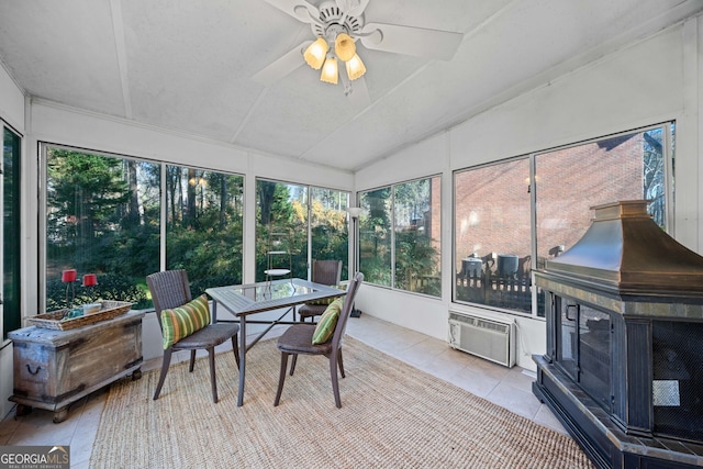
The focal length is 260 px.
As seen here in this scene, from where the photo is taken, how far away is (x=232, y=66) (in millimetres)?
2131

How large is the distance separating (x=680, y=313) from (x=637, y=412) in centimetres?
58

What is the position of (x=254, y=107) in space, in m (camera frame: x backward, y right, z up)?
(-2.70, -1.03, 1.35)

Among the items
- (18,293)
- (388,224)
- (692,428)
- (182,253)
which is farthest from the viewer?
(388,224)

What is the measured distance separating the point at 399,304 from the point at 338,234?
1.68 metres

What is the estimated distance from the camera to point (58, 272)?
8.04 feet

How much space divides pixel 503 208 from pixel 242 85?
10.0 ft

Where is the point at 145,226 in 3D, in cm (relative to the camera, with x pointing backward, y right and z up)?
(-291, -235, 9)

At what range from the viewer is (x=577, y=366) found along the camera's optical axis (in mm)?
1824

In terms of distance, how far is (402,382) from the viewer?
2.43 meters

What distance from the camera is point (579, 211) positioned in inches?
94.4

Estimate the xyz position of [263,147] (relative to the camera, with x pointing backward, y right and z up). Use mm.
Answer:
(-3668, -1272, 1248)

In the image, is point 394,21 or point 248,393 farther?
point 248,393

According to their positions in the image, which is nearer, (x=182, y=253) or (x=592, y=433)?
(x=592, y=433)

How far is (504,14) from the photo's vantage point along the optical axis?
1814 mm

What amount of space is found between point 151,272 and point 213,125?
6.11 ft

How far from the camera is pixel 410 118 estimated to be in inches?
123

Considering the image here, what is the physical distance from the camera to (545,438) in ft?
5.77

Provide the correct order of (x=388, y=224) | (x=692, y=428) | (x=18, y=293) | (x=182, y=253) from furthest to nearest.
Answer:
(x=388, y=224)
(x=182, y=253)
(x=18, y=293)
(x=692, y=428)

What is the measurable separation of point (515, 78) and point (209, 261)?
4.05 meters

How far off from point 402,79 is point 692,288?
244 cm

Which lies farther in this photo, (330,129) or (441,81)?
(330,129)

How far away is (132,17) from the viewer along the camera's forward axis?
1.65m
